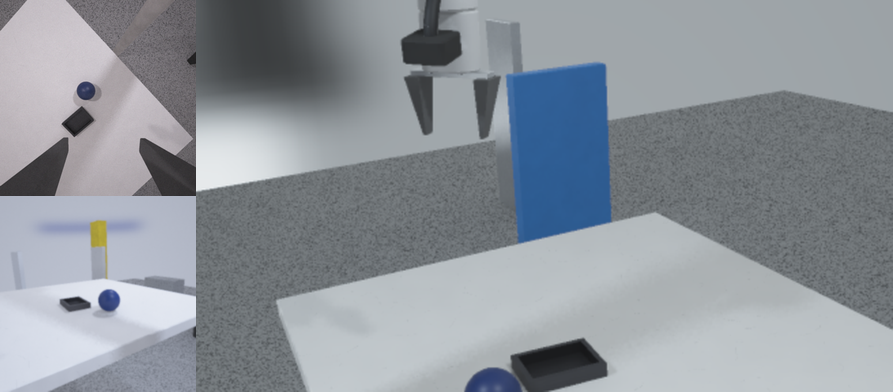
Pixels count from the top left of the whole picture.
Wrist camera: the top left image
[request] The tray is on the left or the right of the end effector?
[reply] left
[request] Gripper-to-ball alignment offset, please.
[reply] left by 3.6 cm, up by 2.5 cm
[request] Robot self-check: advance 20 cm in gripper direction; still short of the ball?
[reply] yes
